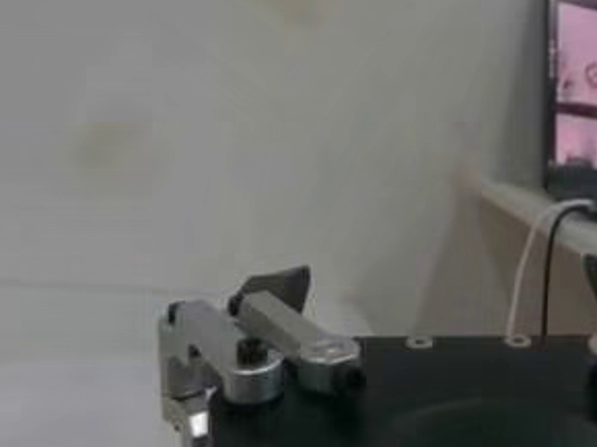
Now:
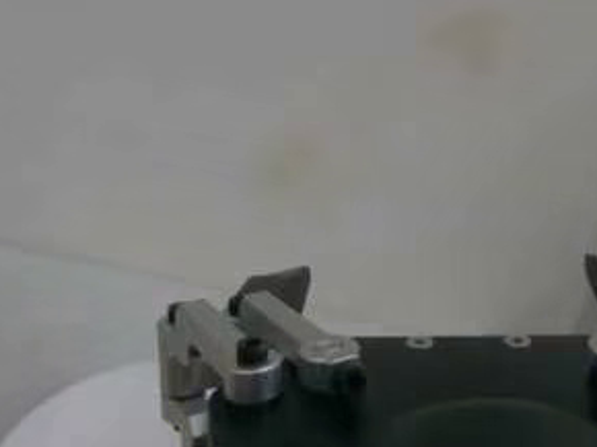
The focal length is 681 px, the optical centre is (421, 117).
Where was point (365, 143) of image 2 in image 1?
[189, 113]
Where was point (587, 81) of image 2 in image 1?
[420, 24]
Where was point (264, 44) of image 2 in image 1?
[60, 18]
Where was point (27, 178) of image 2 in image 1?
out of view
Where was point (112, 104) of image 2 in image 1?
out of view
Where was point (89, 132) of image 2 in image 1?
out of view
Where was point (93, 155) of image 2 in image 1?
out of view
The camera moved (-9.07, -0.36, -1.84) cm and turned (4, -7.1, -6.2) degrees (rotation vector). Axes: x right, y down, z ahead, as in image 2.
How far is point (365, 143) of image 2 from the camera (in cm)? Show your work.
Same point in image 1: (189, 113)
Lens distortion: small
Without the rotation = (189, 113) rotated by (-4, 7.1, 6.2) degrees = (279, 140)
Parallax in x = 279 - 365 = -86 px
Pixels from centre = 279 - 421 = -142 px
Depth = (focal length * move right - pixels from centre * move ahead) / parallax = (681 * (-9.07) - (-142) * (-1.84)) / (-86) = (-6176.67 - 261.28) / (-86) = -6437.95 / (-86) = 74.9 cm
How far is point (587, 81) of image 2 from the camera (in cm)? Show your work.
Same point in image 1: (420, 24)
Lens distortion: small
Without the rotation = (420, 24) rotated by (-4, 7.1, 6.2) degrees = (512, 76)
Parallax in x = 512 - 587 = -75 px
Pixels from centre = 512 - 421 = 91 px
Depth = (focal length * move right - pixels from centre * move ahead) / parallax = (681 * (-9.07) - 91 * (-1.84)) / (-75) = (-6176.67 - (-167.44)) / (-75) = -6009.23 / (-75) = 80.1 cm
